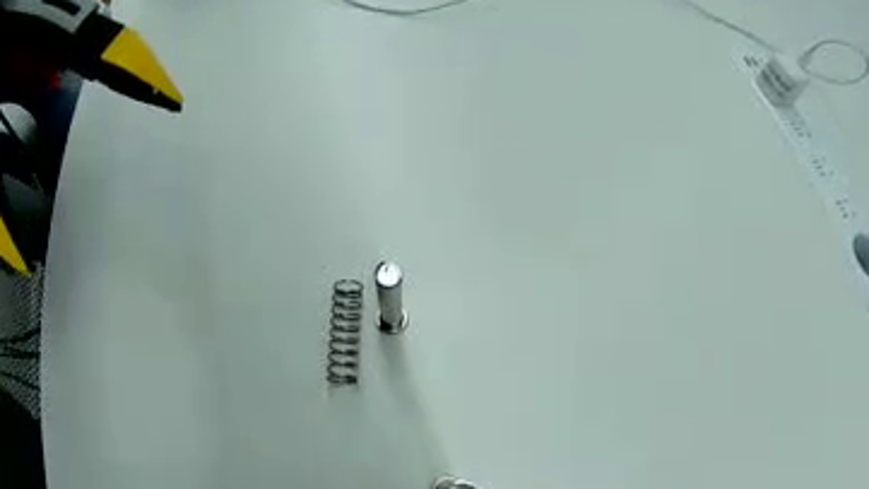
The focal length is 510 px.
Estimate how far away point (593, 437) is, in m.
0.246
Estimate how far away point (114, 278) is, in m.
0.250
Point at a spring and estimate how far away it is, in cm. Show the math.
Pixel: (345, 323)
Edges: (342, 384), (347, 281)
Apparent span = √((347 − 342)² + (384 − 281)²) = 103 px
Real span ≈ 5.4 cm
Depth = focal length × real span ÷ apparent span = 510 × 5.4 ÷ 103 = 26.7 cm
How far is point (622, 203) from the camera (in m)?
0.306
